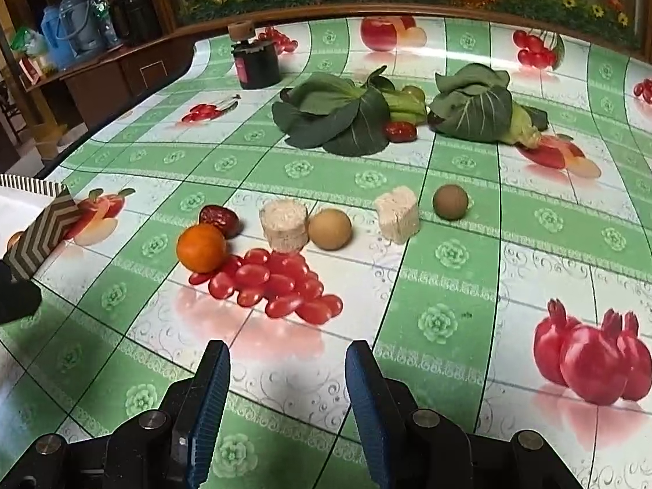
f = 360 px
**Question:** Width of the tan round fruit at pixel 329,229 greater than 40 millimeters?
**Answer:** No

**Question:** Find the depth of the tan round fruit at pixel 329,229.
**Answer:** 20 centimeters, roughly.

